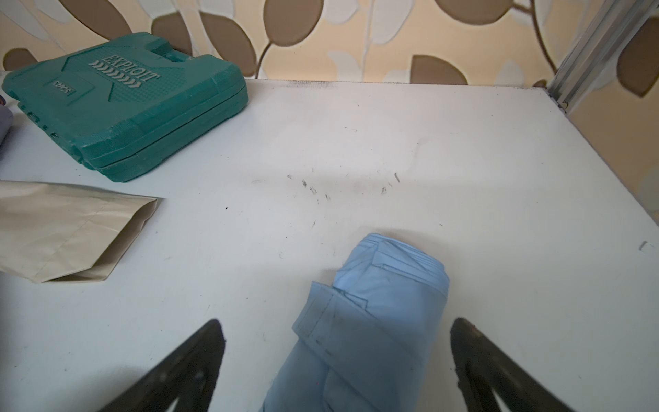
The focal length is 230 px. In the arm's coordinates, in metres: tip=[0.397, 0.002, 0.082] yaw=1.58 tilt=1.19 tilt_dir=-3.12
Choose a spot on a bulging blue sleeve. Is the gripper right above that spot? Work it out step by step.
Bulging blue sleeve: at (367, 323)
Where the gripper would land: (337, 349)
Offset right in the picture ≈ 0.016 m
Offset up in the picture ≈ 0.011 m
Picture right, in the arm's axes = (cos(yaw), sin(yaw)) = (cos(1.58), sin(1.58)) = (-0.009, 1.000)
Picture up, in the arm's axes = (-sin(yaw), cos(yaw)) = (-1.000, -0.009)
Move = offset right × picture right + offset up × picture up = 0.016 × (-0.009, 1.000) + 0.011 × (-1.000, -0.009) = (-0.011, 0.016) m
New position = tip + move = (0.397, 0.002) + (-0.011, 0.016) = (0.386, 0.018) m
Length of the move = √((-0.011)² + 0.016²) = 0.019 m
Lined up (within 0.02 m)? 0.019 < 0.02, so yes
